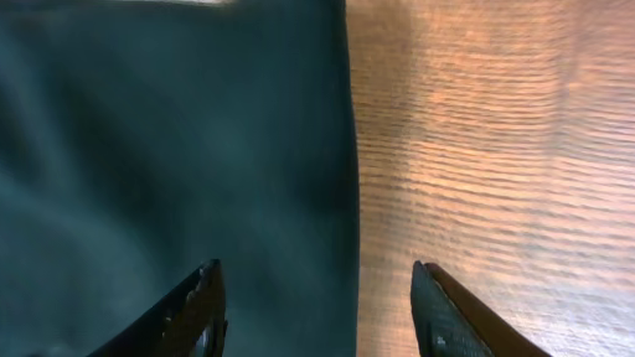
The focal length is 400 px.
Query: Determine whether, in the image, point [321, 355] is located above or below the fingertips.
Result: below
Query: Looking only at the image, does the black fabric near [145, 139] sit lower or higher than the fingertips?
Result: higher
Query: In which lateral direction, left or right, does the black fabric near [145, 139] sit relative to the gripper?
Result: left
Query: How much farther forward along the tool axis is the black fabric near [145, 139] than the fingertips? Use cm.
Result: 7.1
